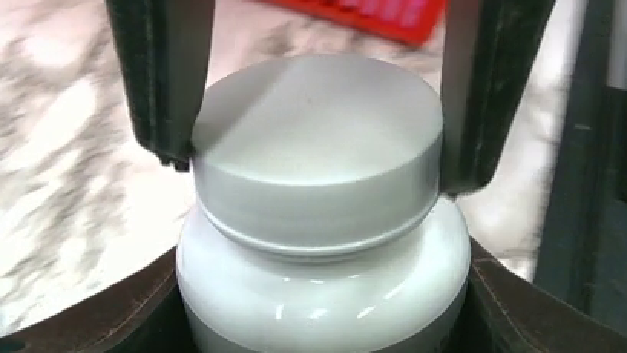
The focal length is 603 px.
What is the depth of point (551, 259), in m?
0.360
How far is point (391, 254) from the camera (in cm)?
8.7
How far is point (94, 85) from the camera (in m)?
0.376
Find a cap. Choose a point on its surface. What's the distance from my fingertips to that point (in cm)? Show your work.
Where the fingertips would meet: at (334, 239), depth ≈ 14.9 cm
Cap: at (318, 119), depth ≈ 8.6 cm
Forward = object depth − fingertip depth = 8.6 − 14.9 = -6.3 cm
Right of the fingertips ≈ 0.0 cm
Down from the fingertips ≈ -2.5 cm
Distance = √(forward² + right² + down²) = √((-6.3)² + 0.0² + (-2.5)²) = 6.8 cm
